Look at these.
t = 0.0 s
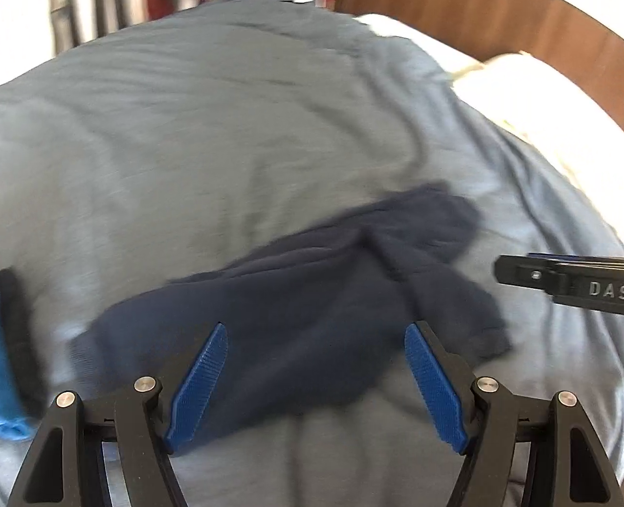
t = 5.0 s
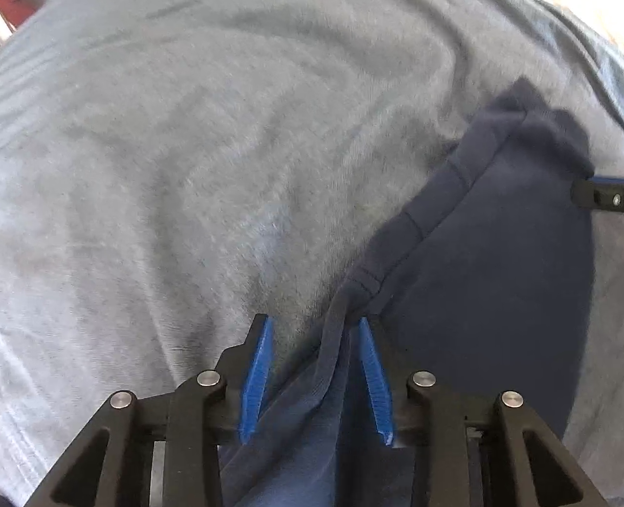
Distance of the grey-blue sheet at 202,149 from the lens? 163 millimetres.
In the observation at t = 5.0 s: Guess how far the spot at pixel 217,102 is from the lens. The spot at pixel 217,102 sits about 175 millimetres away.
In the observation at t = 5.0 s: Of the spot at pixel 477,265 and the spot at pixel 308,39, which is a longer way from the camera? The more distant is the spot at pixel 308,39.
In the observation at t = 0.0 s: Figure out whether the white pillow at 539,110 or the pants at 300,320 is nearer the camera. Looks like the pants.
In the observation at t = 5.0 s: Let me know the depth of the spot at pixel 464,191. It's 132 millimetres away.
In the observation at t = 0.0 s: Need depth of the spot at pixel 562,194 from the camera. Approximately 361 millimetres.
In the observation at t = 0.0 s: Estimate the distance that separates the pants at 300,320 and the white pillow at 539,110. It's about 602 millimetres.
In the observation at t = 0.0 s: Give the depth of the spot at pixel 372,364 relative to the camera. 236 millimetres, roughly.
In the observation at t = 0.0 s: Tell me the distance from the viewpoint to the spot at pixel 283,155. About 381 millimetres from the camera.
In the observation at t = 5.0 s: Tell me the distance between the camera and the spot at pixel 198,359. The spot at pixel 198,359 sits about 127 millimetres away.
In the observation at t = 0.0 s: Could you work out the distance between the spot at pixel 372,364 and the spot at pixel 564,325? About 260 millimetres.
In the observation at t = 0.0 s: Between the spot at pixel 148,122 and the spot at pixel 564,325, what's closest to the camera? That's the spot at pixel 564,325.
